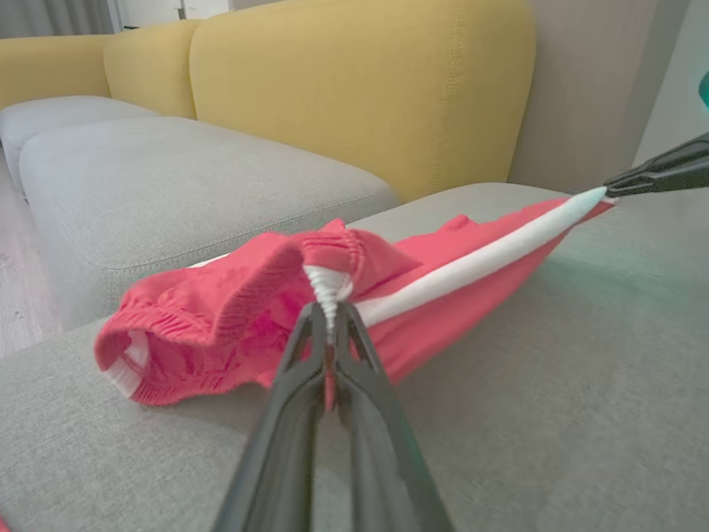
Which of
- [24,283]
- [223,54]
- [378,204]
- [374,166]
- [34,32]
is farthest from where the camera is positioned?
[34,32]

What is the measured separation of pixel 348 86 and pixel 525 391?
745mm

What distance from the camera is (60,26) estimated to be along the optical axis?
244.6 centimetres

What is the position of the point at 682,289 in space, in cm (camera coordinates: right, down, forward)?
(29.4, 2.1, 34.4)

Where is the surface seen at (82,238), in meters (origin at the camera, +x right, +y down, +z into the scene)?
(-0.368, -0.038, 0.476)

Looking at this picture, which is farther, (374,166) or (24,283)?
(24,283)

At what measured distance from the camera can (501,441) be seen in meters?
0.191

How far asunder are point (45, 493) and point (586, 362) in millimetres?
308

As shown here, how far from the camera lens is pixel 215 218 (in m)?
0.514

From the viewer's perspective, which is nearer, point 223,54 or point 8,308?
point 8,308

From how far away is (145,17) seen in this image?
218.2 centimetres

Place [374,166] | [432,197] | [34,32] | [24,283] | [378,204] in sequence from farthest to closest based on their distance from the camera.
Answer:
[34,32], [24,283], [374,166], [378,204], [432,197]

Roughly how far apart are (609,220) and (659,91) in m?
0.663

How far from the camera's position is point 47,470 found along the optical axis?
159 mm

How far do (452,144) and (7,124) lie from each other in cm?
174.3

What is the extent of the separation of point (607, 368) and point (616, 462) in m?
0.071

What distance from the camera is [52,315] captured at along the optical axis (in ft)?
2.742

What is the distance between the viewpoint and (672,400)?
0.228m

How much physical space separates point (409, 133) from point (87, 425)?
0.689 m

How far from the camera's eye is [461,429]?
195mm

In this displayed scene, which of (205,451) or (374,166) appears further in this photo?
(374,166)

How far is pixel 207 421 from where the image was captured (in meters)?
0.189

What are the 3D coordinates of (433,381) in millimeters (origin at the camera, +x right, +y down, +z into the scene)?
(47, 69, 222)
